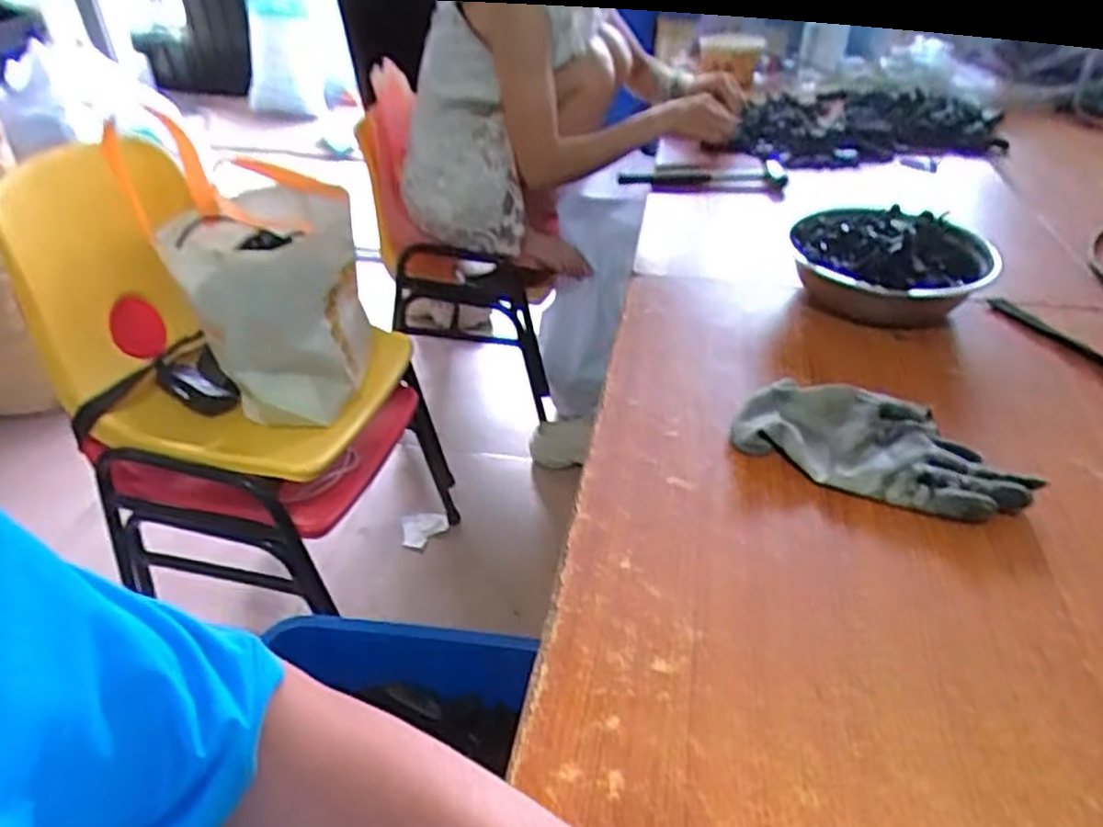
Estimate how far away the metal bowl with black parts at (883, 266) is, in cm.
75.5
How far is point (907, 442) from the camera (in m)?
0.542
